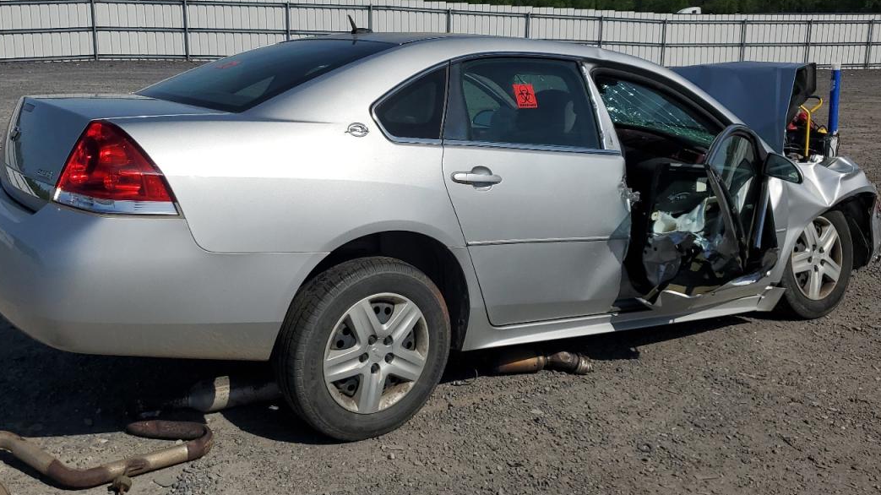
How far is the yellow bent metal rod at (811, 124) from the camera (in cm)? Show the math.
Endpoints: (804, 104), (809, 156)
Real size ≈ 31.2 cm
Size in pixels = √((809 − 804)² + (156 − 104)²) = 52 px
Focal length ≈ 930 px
Depth = focal length × real size ÷ size in pixels = 930 × 31.2 ÷ 52 = 558.0 cm
